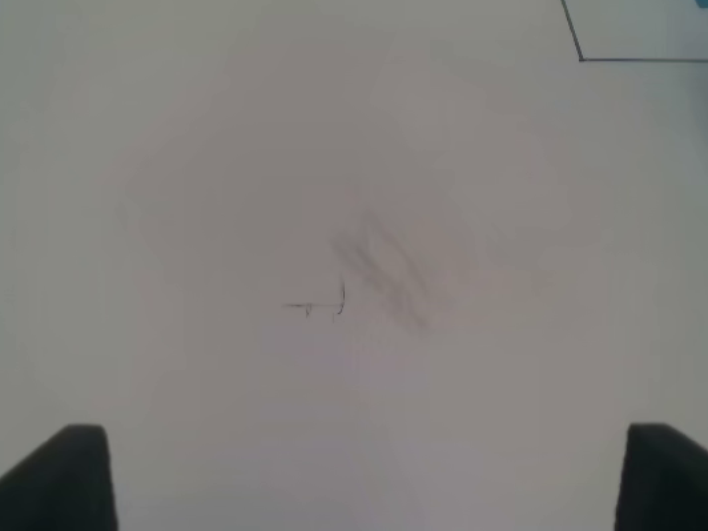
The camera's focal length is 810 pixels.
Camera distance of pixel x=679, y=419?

35.3 cm

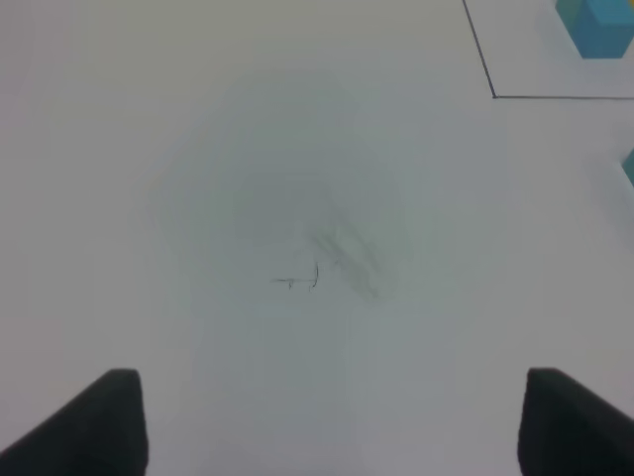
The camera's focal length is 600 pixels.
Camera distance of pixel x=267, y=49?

49.7 cm

